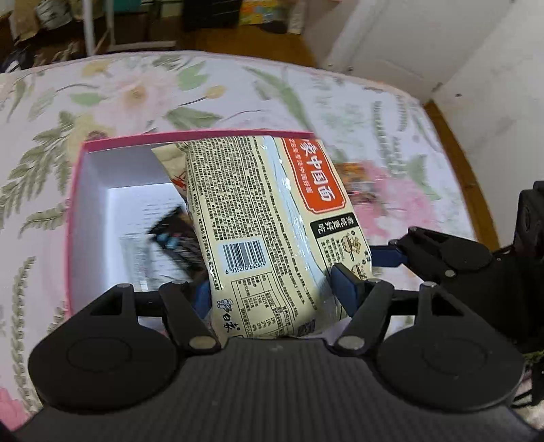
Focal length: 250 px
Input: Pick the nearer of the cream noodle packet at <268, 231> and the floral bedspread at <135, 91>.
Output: the cream noodle packet
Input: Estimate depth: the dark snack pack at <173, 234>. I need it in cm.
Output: ~30.6 centimetres
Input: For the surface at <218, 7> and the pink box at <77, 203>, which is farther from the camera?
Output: the surface at <218, 7>
